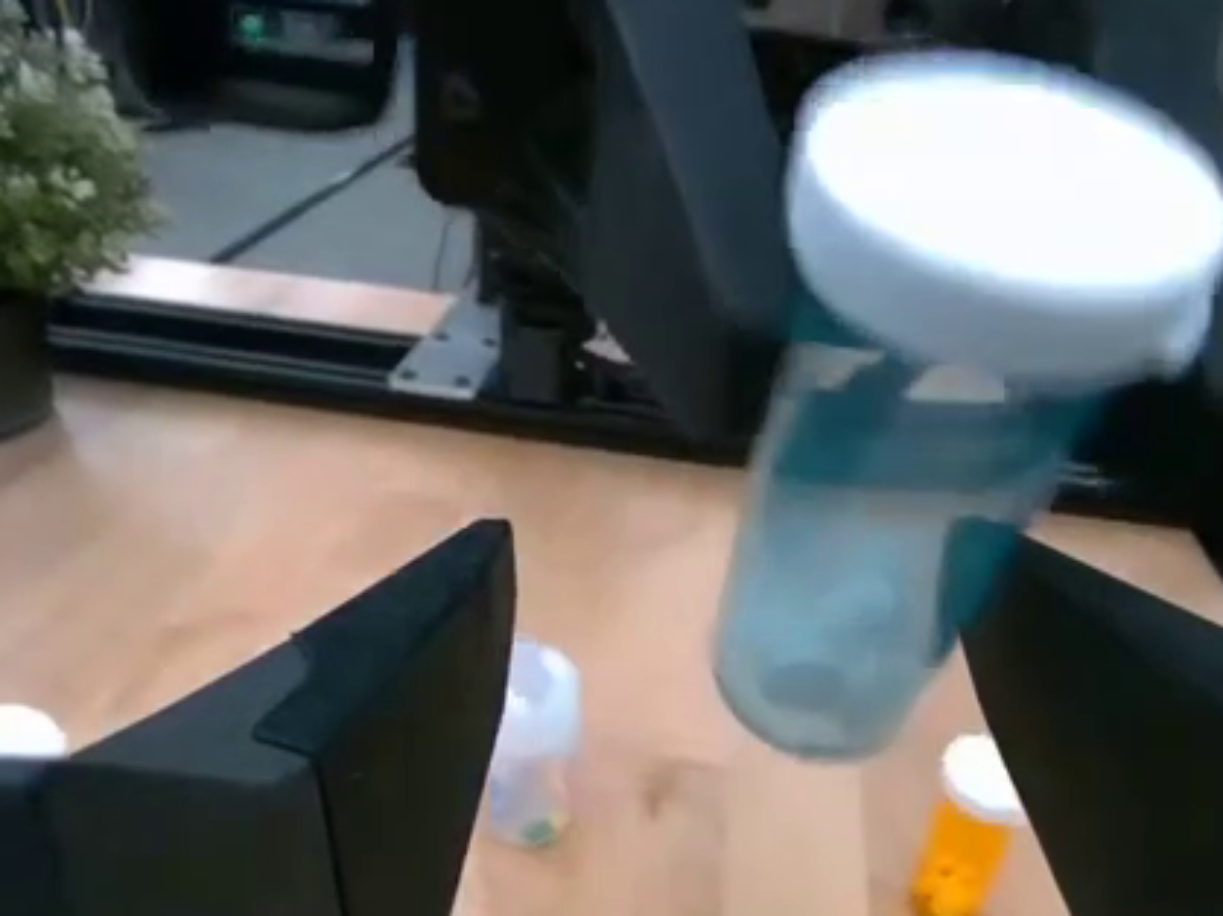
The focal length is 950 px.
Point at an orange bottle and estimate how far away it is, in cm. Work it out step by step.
Position in the image: (976, 818)
Edges: (935, 823), (1009, 841)
Size in the image = √((1009 - 935)² + (841 - 823)²) = 76 px
Physical size ≈ 2.1 cm
Depth = focal length · physical size / size in the image = 950 · 2.1 / 76 = 26.2 cm
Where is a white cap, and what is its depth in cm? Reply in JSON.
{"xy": [1011, 208], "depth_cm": 5.3}
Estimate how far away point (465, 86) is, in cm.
11.2
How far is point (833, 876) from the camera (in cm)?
30.5
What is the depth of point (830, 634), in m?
0.073
